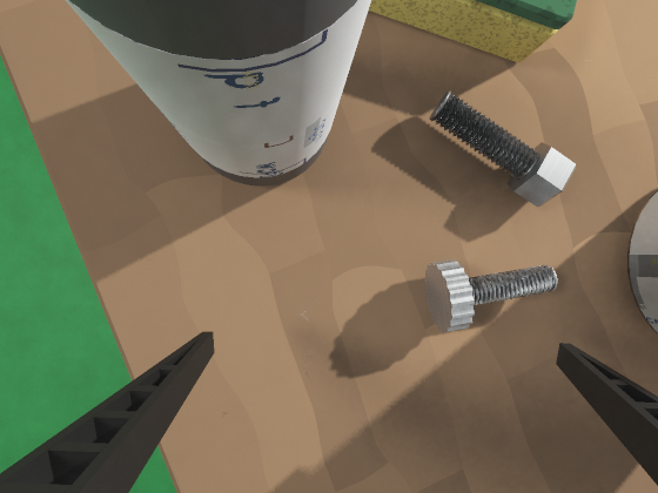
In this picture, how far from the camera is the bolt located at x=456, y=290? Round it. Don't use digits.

Twelve centimetres

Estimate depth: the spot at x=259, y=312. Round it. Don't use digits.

Fourteen centimetres

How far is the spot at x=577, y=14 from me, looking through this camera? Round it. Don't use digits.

Sixteen centimetres

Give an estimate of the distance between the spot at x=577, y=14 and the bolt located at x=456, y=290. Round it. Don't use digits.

Thirteen centimetres

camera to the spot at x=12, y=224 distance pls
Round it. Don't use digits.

Eighty-nine centimetres

